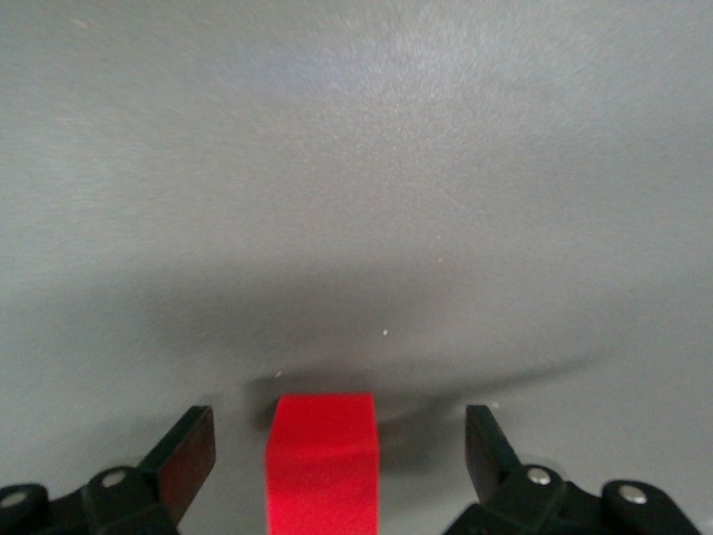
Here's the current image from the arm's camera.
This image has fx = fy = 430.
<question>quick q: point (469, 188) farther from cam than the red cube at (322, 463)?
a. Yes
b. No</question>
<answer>a</answer>
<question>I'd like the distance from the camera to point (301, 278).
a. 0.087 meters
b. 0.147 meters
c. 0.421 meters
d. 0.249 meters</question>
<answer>b</answer>
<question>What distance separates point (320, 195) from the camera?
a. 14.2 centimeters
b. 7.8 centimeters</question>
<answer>a</answer>
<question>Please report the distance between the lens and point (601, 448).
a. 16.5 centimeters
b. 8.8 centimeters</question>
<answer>a</answer>
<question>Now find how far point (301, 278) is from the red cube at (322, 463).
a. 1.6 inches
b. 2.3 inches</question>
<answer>b</answer>
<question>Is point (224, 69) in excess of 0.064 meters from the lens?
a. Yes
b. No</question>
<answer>a</answer>
